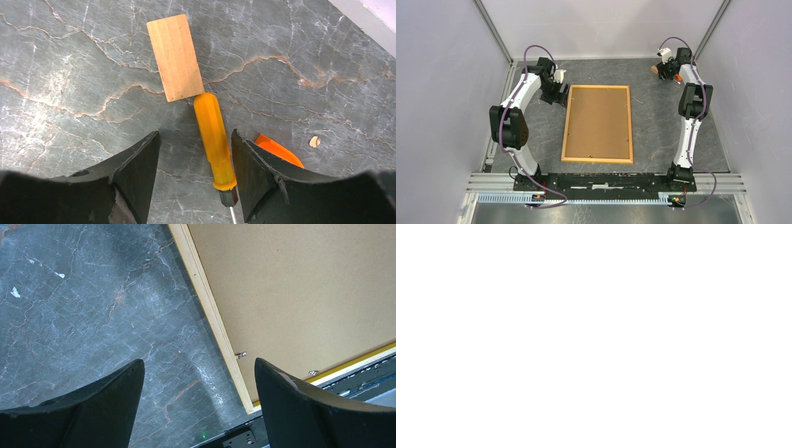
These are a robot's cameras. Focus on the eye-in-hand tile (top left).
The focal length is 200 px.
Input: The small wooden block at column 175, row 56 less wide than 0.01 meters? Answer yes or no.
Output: no
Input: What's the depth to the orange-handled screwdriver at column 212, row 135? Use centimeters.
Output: 14 centimeters
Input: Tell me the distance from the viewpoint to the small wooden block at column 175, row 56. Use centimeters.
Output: 12 centimeters
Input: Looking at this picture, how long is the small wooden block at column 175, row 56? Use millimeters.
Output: 50 millimeters
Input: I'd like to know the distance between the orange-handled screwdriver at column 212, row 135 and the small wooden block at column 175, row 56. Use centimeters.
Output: 6 centimeters
